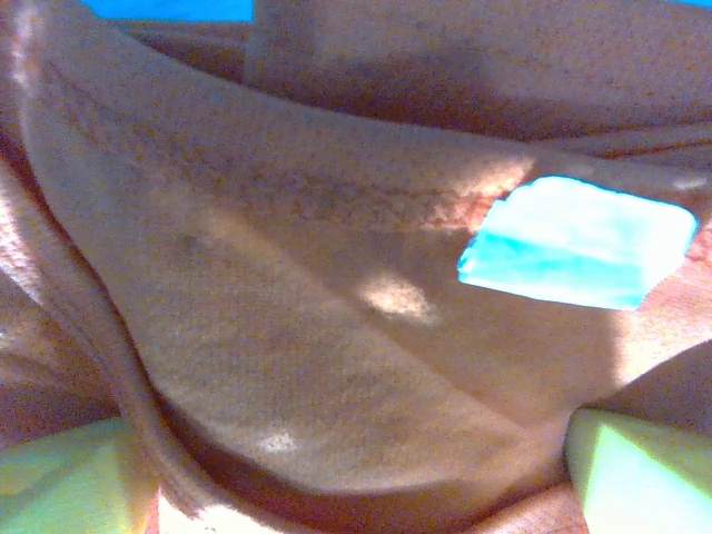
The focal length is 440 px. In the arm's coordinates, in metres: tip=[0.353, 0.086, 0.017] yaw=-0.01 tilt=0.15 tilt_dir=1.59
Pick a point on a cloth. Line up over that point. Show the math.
Cloth: at (335, 323)
Going straight down, the gripper lands at: (364, 433)
Offset right in the image ≈ -0.005 m
Offset up in the image ≈ 0.029 m
Image right, in the arm's axes = (cos(yaw), sin(yaw)) = (cos(-0.01), sin(-0.01)) = (1.000, -0.010)
Image up, in the arm's axes = (-sin(yaw), cos(yaw)) = (0.010, 1.000)
Move = offset right * image right + offset up * image up = -0.005 * (1.000, -0.010) + 0.029 * (0.010, 1.000) = (-0.005, 0.029) m
Target = tip + move = (0.353, 0.086) + (-0.005, 0.029) = (0.348, 0.115) m
Length of the move = sqrt((-0.005)^2 + 0.029^2) = 0.029 m
Lined up already (within 0.02 m)? 0.029 >= 0.02, so no
